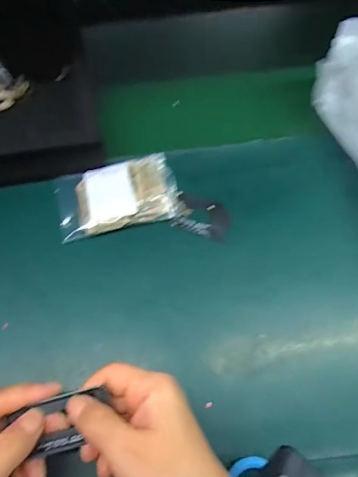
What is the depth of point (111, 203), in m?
0.383
